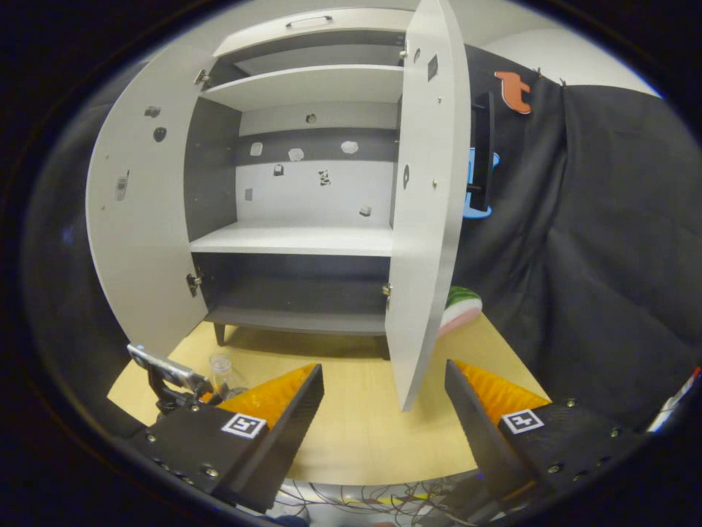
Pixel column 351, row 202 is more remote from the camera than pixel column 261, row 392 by 0.583 meters.
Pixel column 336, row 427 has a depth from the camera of 0.377 meters.
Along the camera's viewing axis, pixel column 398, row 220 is 0.398 meters out.
